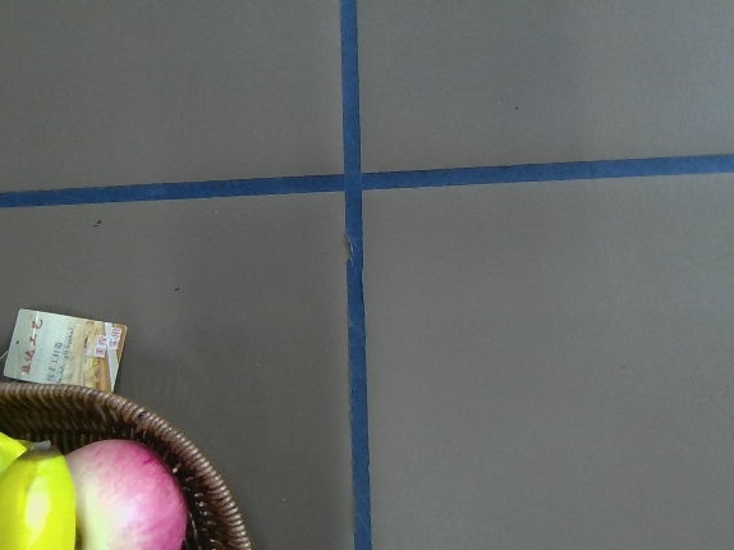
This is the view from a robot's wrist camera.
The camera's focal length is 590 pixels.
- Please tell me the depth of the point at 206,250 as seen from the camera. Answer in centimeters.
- 35.9 cm
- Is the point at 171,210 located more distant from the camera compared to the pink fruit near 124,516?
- yes
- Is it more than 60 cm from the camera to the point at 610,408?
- no
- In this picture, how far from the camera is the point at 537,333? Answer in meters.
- 0.341 m
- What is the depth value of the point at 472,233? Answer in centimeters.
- 34.5 cm
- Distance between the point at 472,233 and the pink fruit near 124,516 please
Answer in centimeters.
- 23.5 cm
